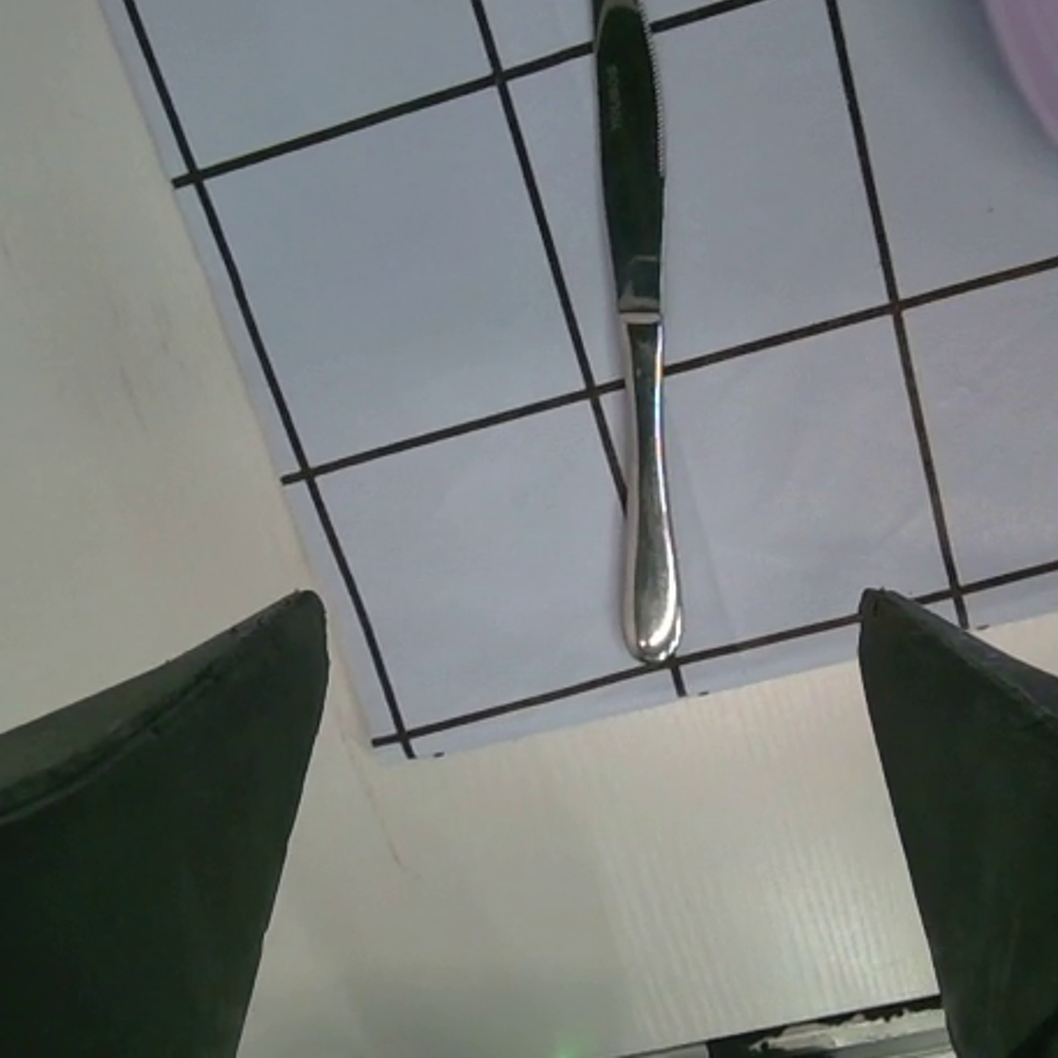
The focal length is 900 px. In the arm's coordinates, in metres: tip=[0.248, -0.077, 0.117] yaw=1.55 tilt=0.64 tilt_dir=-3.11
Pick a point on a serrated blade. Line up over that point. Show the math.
Serrated blade: at (630, 133)
Spot straight below the gripper: (611, 482)
Error right in the picture ≈ 0.006 m
Error up in the picture ≈ 0.091 m
Picture right, in the arm's axes = (cos(yaw), sin(yaw)) = (cos(1.55), sin(1.55)) = (0.021, 1.000)
Picture up, in the arm's axes = (-sin(yaw), cos(yaw)) = (-1.000, 0.021)
Move = error right × picture right + error up × picture up = 0.006 × (0.021, 1.000) + 0.091 × (-1.000, 0.021) = (-0.091, 0.008) m
New position = tip + move = (0.248, -0.077) + (-0.091, 0.008) = (0.157, -0.069) m
Distance to move = √((-0.091)² + 0.008²) = 0.091 m
Lined up before the move (within 0.02 m)? 0.091 ≥ 0.02, so no
